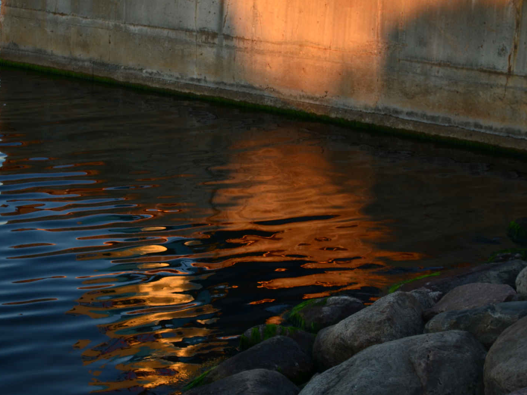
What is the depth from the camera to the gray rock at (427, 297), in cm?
688.7
